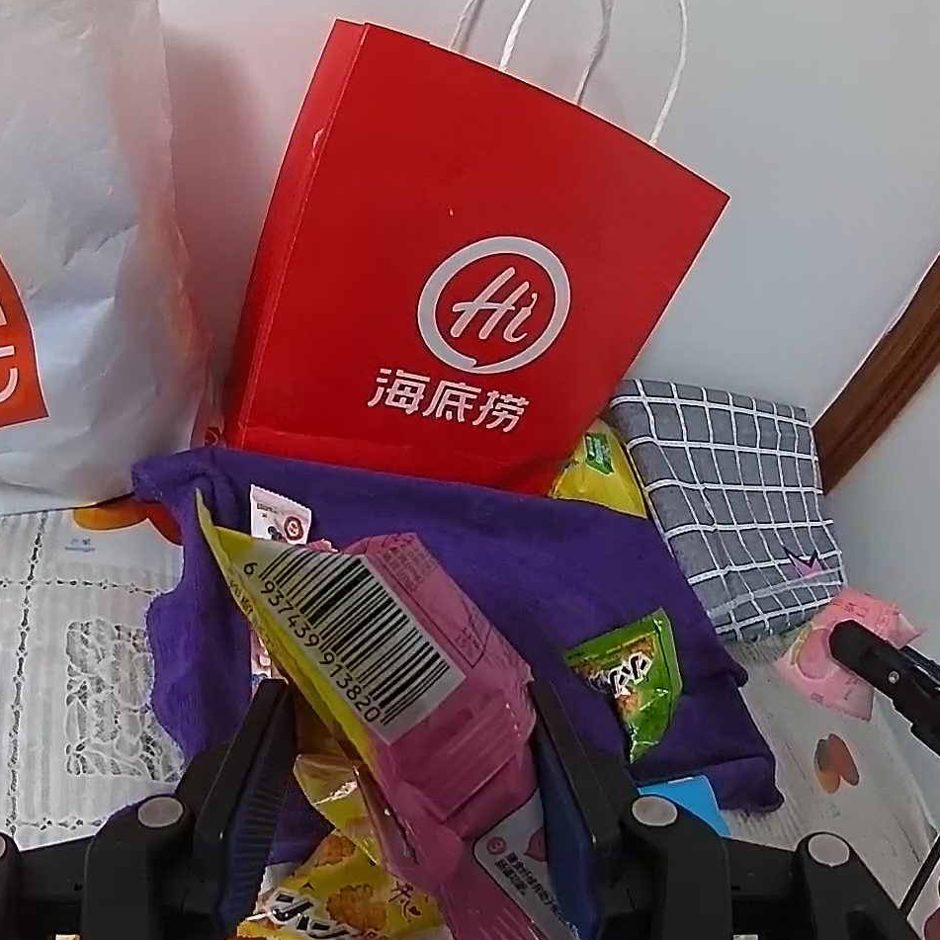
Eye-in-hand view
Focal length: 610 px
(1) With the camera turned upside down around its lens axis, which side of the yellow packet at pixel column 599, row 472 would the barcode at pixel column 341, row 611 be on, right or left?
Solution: Right
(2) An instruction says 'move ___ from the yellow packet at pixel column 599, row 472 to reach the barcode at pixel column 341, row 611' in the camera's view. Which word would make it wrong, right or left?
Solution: Right
